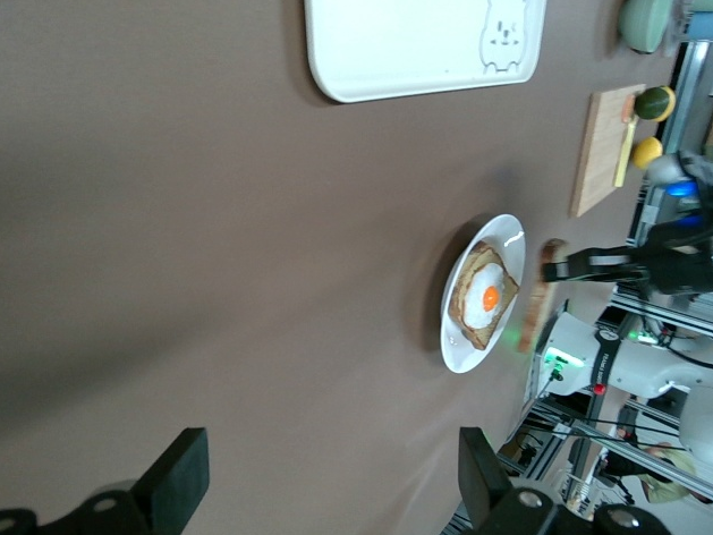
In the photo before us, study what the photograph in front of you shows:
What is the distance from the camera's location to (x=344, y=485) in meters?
0.505

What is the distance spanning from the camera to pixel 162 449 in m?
0.304

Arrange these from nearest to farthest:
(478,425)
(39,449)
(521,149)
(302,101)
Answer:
(39,449) → (302,101) → (521,149) → (478,425)

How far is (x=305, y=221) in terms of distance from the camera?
13.67 inches

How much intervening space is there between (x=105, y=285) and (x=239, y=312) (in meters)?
0.097

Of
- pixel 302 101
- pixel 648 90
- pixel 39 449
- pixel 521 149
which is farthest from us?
pixel 648 90

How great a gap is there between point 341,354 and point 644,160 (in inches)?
42.89

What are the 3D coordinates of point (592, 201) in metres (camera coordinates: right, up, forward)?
(0.512, 0.144, 0.942)

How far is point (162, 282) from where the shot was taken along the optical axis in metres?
0.271

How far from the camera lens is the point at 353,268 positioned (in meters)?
0.408

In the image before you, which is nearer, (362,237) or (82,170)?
(82,170)

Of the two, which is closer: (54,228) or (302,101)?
(54,228)

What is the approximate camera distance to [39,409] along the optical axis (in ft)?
0.778

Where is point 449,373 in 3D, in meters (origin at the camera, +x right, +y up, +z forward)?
(0.138, -0.157, 0.648)

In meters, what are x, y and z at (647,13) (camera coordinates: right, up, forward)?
(0.503, 0.439, 0.751)

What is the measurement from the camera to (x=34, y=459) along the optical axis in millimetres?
243

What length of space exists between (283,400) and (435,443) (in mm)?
389

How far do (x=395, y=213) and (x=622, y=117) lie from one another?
0.778 metres

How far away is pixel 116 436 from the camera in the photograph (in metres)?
0.275

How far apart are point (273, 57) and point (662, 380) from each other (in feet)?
3.247

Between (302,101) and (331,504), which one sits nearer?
(302,101)

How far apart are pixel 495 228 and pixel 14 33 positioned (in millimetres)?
499

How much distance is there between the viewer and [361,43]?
0.336 meters
